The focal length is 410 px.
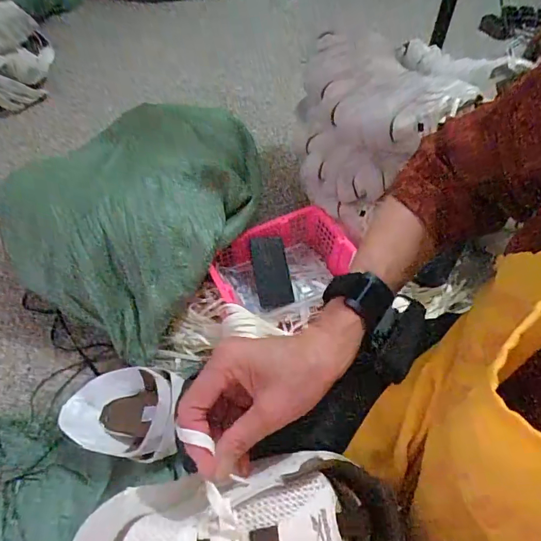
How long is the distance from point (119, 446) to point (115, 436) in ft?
0.073

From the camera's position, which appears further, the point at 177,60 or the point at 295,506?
the point at 177,60

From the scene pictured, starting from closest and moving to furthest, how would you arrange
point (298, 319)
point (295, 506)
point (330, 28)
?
point (295, 506)
point (298, 319)
point (330, 28)

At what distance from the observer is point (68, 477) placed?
2.364ft

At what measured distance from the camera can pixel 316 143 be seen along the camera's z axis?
935 millimetres

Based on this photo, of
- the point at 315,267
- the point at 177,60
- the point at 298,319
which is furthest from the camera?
the point at 177,60

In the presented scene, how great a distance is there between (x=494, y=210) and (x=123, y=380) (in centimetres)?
69.9

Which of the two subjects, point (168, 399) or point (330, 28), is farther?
point (330, 28)

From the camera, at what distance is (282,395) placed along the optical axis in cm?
29.8

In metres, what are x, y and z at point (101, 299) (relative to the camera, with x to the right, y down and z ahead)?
(-0.336, 0.058, 0.821)

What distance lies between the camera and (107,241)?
0.825m

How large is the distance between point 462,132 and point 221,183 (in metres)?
0.643

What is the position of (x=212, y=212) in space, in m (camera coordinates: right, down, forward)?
(-0.126, -0.125, 0.896)

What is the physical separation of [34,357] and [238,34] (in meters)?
1.105

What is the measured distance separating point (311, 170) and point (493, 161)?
2.198 feet

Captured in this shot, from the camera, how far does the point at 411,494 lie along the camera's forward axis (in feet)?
1.054

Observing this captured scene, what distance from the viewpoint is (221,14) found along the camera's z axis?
119.4 cm

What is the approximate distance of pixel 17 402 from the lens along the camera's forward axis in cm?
82.6

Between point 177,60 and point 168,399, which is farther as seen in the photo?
point 177,60

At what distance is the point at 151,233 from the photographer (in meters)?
0.826

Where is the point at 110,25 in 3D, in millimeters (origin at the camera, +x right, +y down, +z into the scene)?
(-388, -595, 1002)

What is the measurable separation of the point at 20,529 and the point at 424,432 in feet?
2.322

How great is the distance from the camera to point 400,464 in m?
0.333
